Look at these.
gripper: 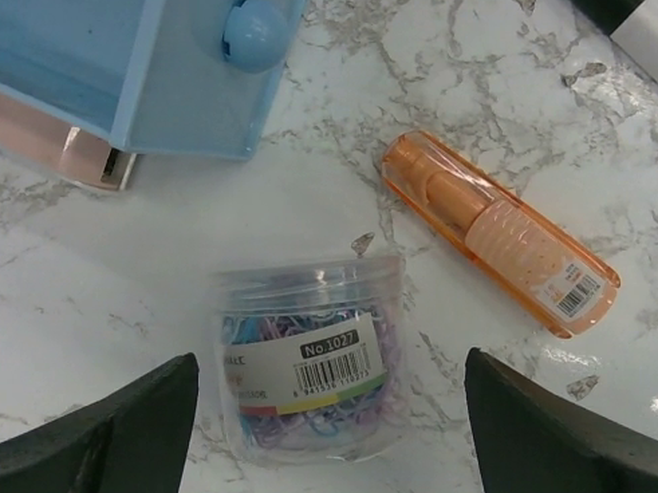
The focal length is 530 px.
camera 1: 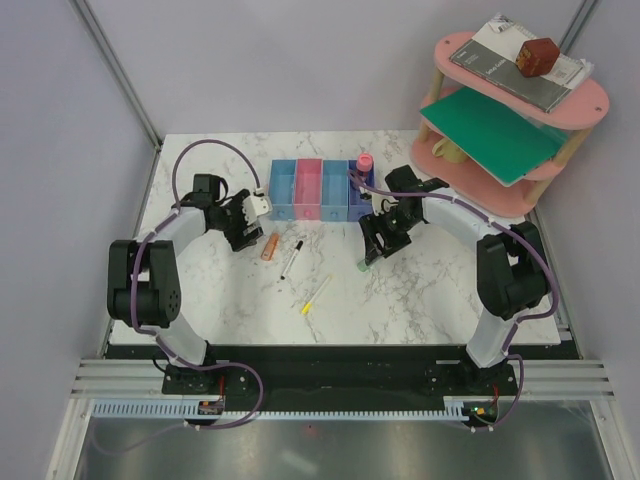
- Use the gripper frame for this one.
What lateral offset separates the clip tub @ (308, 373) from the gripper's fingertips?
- Left: 0.5 centimeters.
